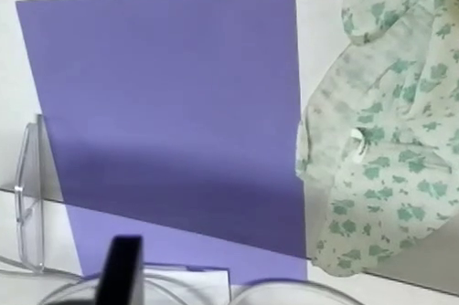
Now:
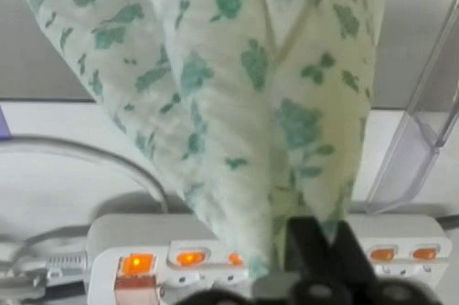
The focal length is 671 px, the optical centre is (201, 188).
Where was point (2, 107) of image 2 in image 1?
[307, 263]
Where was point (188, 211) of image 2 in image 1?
out of view
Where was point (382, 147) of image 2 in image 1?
out of view
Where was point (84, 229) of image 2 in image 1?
out of view
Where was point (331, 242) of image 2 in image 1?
on the gripper
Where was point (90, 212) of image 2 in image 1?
out of view
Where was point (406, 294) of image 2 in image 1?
on the gripper
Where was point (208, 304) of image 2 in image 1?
on the gripper
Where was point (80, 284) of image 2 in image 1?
out of view
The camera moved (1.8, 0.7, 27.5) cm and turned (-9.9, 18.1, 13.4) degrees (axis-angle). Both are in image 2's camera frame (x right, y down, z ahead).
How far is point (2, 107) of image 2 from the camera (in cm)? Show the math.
Match in image 1: (307, 263)
Lens distortion: small
Corrected for the turn = (307, 263) rotated by (9.9, -18.1, -13.4) degrees = (96, 145)
Parallax in x = 96 - 2 = 94 px
Pixels from centre = 96 - 201 = -105 px
Depth = (focal length · move right - pixels from centre · move ahead) / parallax = (671 · 1.8 - (-105) · 27.5) / 94 = (1207.8 - (-2887.5)) / 94 = 4095.3 / 94 = 43.6 cm
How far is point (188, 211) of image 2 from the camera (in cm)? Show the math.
Match in image 1: out of view, so can't triangulate
Estimated depth ≈ 53.6 cm
